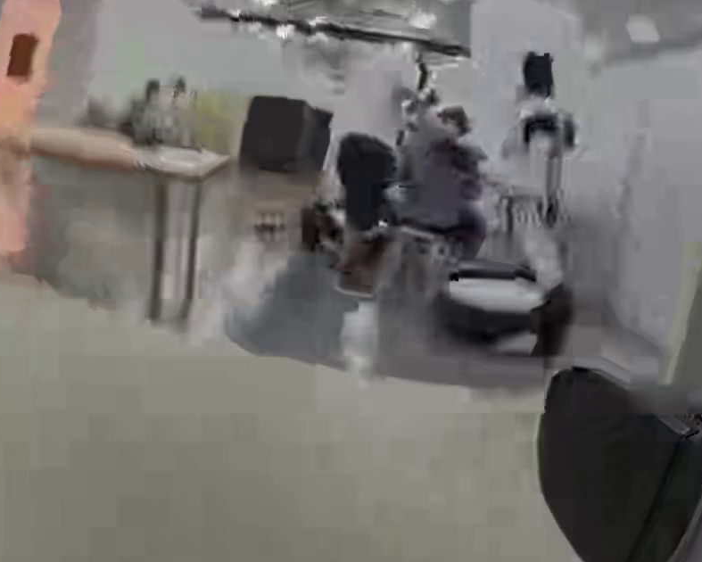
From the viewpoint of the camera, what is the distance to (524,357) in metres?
2.544

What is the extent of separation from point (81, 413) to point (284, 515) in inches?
14.64

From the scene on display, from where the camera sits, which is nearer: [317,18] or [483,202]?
[483,202]

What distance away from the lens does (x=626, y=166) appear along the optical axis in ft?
10.227

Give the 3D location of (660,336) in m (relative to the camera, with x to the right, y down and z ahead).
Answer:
(1.801, 0.438, 2.691)

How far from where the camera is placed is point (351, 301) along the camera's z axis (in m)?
3.048

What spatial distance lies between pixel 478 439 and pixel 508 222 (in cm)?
181.4

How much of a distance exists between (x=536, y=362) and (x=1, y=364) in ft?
7.569

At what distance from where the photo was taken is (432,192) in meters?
2.848

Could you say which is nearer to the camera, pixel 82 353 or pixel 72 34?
pixel 82 353

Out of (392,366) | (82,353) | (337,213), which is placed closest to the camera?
(82,353)

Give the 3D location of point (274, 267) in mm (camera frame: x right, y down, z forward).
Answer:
(-520, -89, 3457)

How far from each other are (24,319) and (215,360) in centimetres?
43.9

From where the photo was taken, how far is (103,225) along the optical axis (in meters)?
3.654

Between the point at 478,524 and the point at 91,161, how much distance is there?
1785 mm

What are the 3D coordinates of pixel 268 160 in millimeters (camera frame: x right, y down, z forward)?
(-1357, -1994, 8170)

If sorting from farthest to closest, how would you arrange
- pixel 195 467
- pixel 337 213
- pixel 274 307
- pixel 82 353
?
pixel 337 213
pixel 274 307
pixel 82 353
pixel 195 467

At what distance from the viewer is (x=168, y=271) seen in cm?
299.5

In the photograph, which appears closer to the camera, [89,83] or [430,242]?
[430,242]

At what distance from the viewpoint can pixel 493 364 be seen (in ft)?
7.943

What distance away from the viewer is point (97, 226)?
3.567 meters

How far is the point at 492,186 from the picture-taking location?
233.5 centimetres

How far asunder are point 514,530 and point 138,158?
1.826 meters
